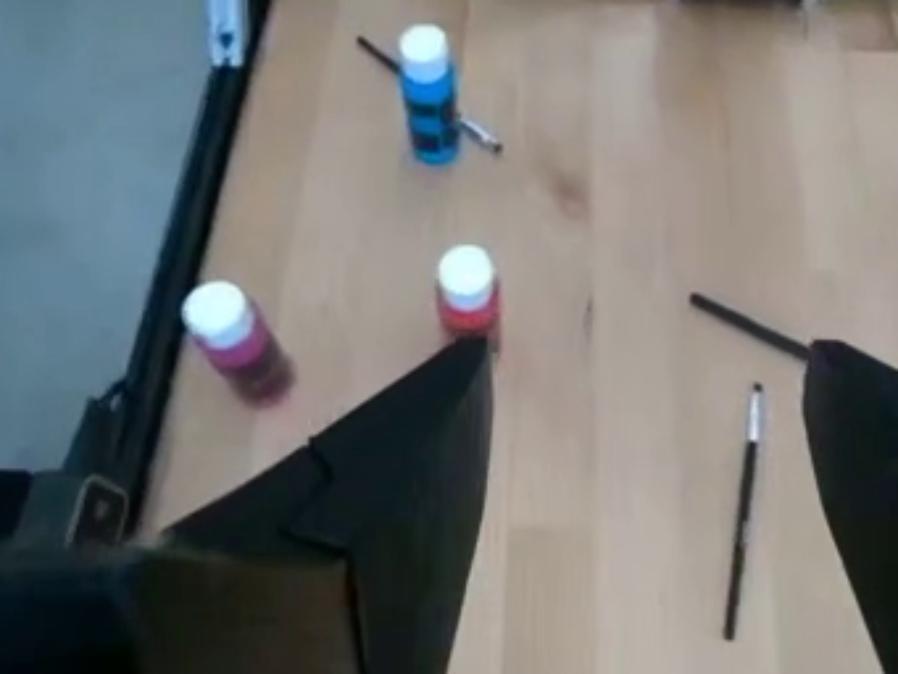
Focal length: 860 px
Question: Held up as a printed transparency and seen from its printed side, which side of the white cap at (467, 267) would the red paint bottle at (227, 327) be on, left or right?
1) right 2) left
Answer: 2

Question: To put a marker next to the red paint bottle at (227, 327) on the side farthest from the white cap at (467, 267), should it go on the right or left of the red paint bottle at (227, 327) in the photo?
1) left 2) right
Answer: 1

